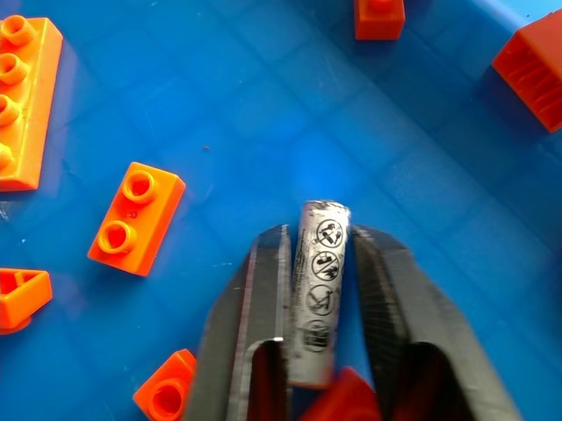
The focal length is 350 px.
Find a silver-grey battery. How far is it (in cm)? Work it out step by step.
Pixel: (318, 281)
Edge pixels: (306, 387), (327, 200)
Size in the image = √((327 − 306)² + (387 − 200)²) = 188 px
Actual size ≈ 4.9 cm
Depth = focal length × actual size ÷ size in the image = 350 × 4.9 ÷ 188 = 9.1 cm
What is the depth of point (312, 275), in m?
0.09
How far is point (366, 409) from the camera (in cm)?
8.4
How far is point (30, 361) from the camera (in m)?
0.10
